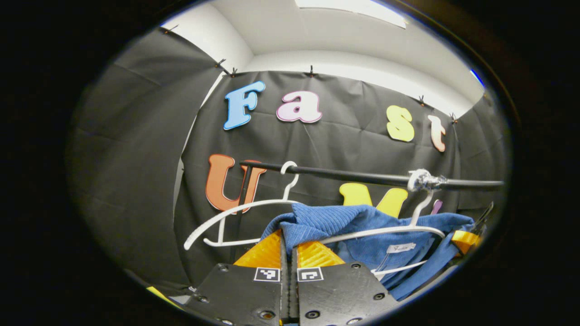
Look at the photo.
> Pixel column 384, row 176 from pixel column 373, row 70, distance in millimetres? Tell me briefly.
Just about 1503 mm.
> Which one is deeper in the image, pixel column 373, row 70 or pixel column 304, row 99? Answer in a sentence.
It would be pixel column 373, row 70.
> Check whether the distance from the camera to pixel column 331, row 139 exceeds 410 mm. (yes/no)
yes
